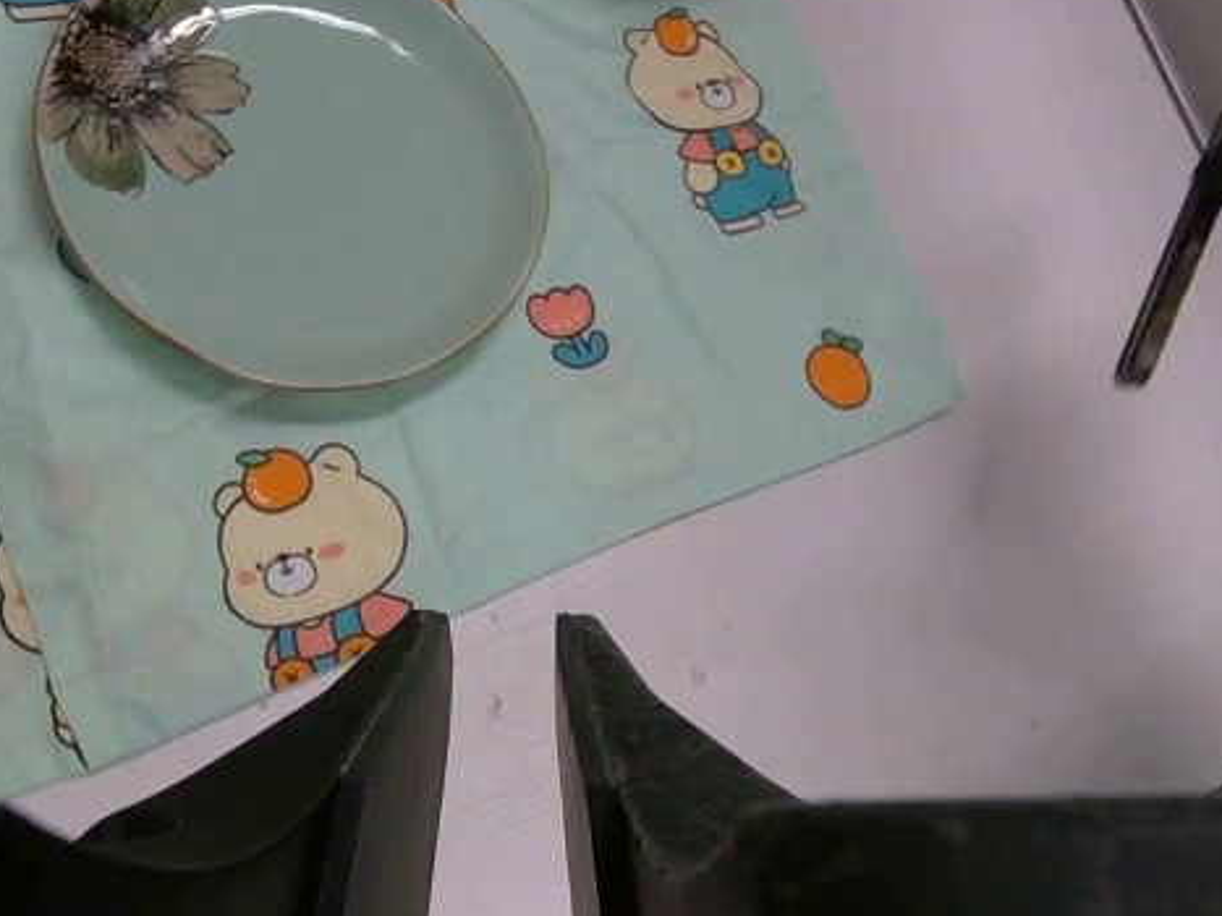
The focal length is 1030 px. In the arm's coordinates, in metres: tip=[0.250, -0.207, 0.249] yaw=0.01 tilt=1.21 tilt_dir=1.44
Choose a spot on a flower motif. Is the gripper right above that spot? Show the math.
Flower motif: pixel (129, 87)
Going straight down, the gripper lands at: (298, 748)
Gap right in the image ≈ -0.081 m
Gap up in the image ≈ 0.246 m
Image right, in the arm's axes = (cos(yaw), sin(yaw)) = (cos(0.01), sin(0.01)) = (1.000, 0.010)
Image up, in the arm's axes = (-sin(yaw), cos(yaw)) = (-0.010, 1.000)
Move = gap right × image right + gap up × image up = -0.081 × (1.000, 0.010) + 0.246 × (-0.010, 1.000) = (-0.083, 0.245) m
New position = tip + move = (0.250, -0.207) + (-0.083, 0.245) = (0.167, 0.038) m
Length of the move = √((-0.083)² + 0.245²) = 0.259 m
Lined up (within 0.02 m)? 0.259 ≥ 0.02, so no
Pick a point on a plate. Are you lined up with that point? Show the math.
Plate: pixel (294, 158)
Going straight down, the gripper lands at: (298, 748)
Gap right in the image ≈ -0.017 m
Gap up in the image ≈ 0.232 m
Image right, in the arm's axes = (cos(yaw), sin(yaw)) = (cos(0.01), sin(0.01)) = (1.000, 0.010)
Image up, in the arm's axes = (-sin(yaw), cos(yaw)) = (-0.010, 1.000)
Move = gap right × image right + gap up × image up = -0.017 × (1.000, 0.010) + 0.232 × (-0.010, 1.000) = (-0.019, 0.232) m
New position = tip + move = (0.250, -0.207) + (-0.019, 0.232) = (0.231, 0.025) m
Length of the move = √((-0.019)² + 0.232²) = 0.233 m
Lined up (within 0.02 m)? 0.233 ≥ 0.02, so no
